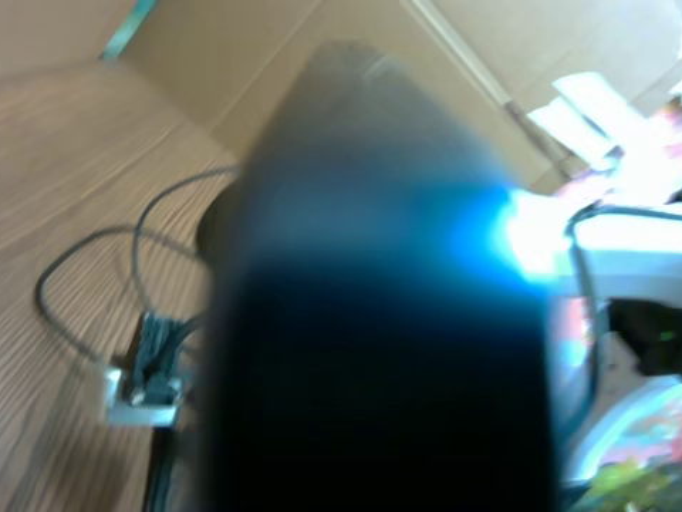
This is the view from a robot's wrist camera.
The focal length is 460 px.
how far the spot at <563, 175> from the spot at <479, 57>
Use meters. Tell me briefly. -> My estimate is 0.294m.
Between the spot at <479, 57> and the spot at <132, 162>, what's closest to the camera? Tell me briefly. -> The spot at <132, 162> is nearer the lens.
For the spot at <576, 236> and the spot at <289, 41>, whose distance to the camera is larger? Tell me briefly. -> Farther: the spot at <289, 41>
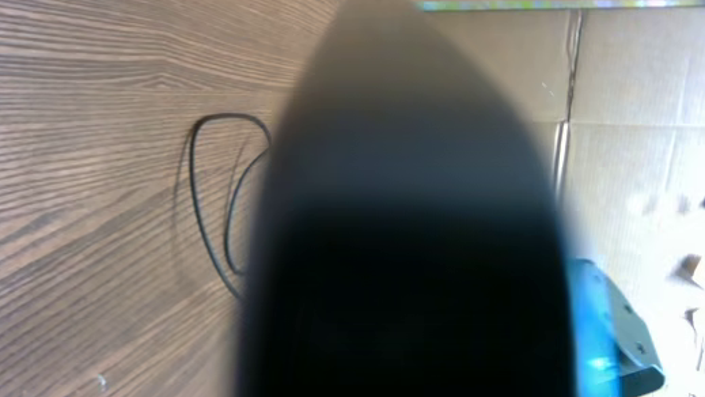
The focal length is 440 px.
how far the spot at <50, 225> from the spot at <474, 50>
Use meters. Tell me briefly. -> My estimate is 0.836m.
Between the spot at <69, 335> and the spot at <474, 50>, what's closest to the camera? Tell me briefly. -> The spot at <69, 335> is nearer the lens.
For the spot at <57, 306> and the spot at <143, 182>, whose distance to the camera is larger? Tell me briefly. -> Farther: the spot at <143, 182>
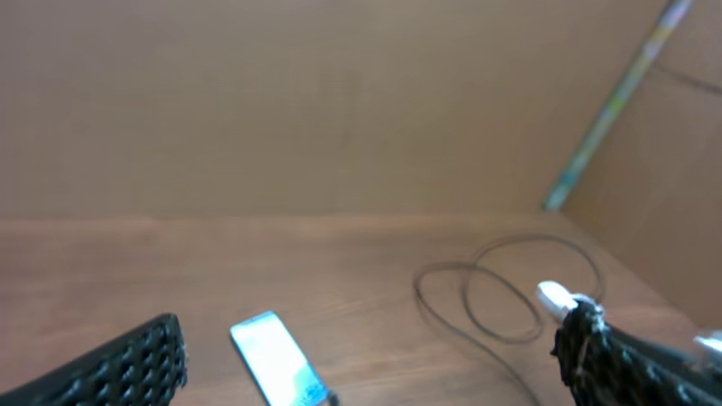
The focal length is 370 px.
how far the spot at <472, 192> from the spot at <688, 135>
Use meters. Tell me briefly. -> My estimate is 0.497m.
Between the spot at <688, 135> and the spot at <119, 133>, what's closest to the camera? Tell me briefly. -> The spot at <119, 133> is nearer the lens.
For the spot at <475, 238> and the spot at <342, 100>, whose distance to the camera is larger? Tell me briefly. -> Farther: the spot at <475, 238>
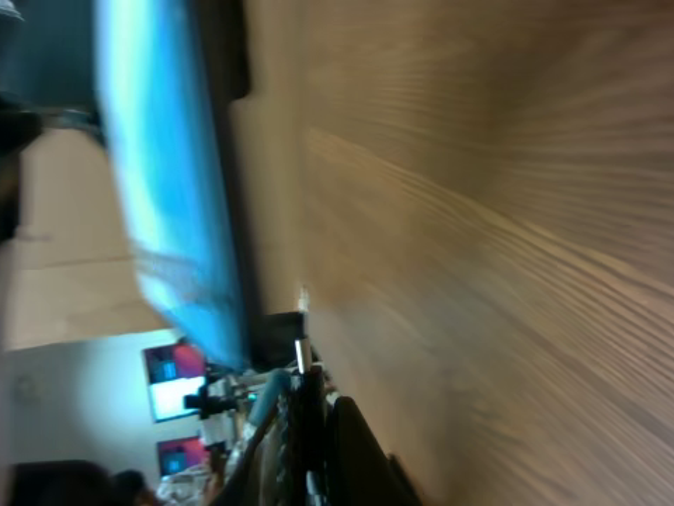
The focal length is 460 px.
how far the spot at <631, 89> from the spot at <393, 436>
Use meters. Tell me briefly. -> My estimate is 0.463m.
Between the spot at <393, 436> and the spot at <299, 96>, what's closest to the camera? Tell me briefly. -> The spot at <393, 436> is nearer the lens.
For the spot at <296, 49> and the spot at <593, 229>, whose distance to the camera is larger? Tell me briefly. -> Farther: the spot at <296, 49>
